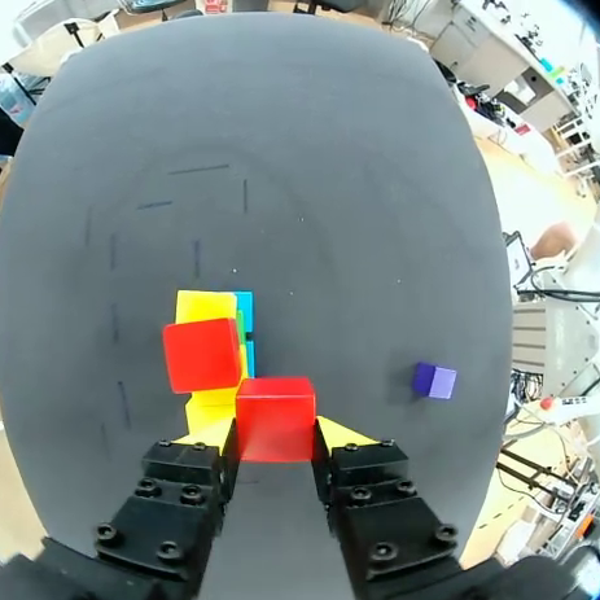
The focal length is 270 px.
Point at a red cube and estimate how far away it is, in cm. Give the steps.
Pixel: (276, 419)
Edges: (235, 422), (316, 418)
Apparent size = √((316 − 235)² + (422 − 418)²) = 81 px
Actual size ≈ 3.2 cm
Depth = focal length × actual size ÷ apparent size = 270 × 3.2 ÷ 81 = 10.7 cm
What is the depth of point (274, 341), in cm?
23.2
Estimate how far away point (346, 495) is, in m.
0.06
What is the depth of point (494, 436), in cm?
25.7
